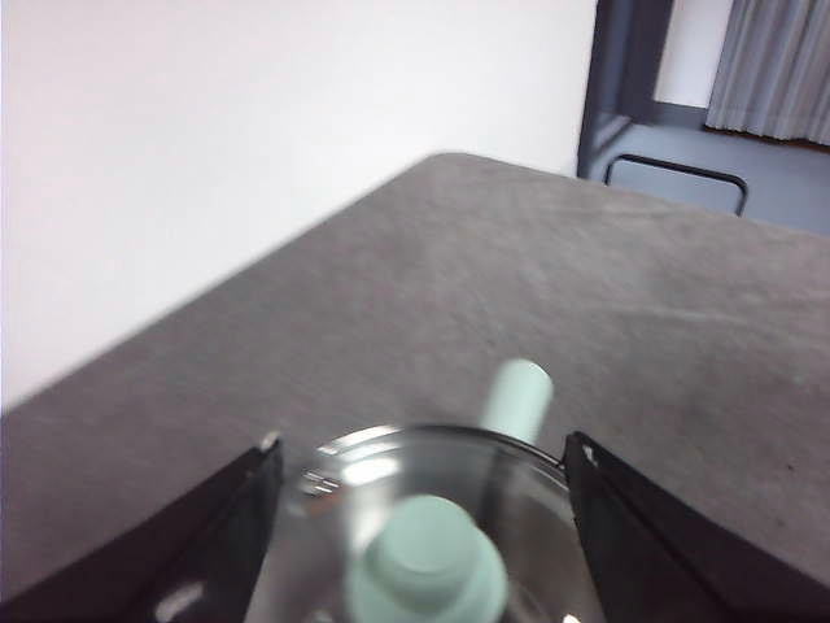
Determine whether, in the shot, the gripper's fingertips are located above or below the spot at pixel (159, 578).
The gripper's fingertips appear above the spot at pixel (159, 578) in the shot.
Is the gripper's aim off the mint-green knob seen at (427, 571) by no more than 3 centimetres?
Nope
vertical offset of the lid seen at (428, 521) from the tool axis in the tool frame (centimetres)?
Move 5.4 centimetres down.
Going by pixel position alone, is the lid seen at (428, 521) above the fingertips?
Nope.
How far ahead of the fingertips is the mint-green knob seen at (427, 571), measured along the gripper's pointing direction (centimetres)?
Something like 3.0 centimetres.
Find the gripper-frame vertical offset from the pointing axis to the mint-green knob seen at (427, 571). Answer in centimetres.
Go 6.1 centimetres down.
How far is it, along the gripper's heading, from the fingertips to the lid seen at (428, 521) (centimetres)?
Close to 4.4 centimetres.
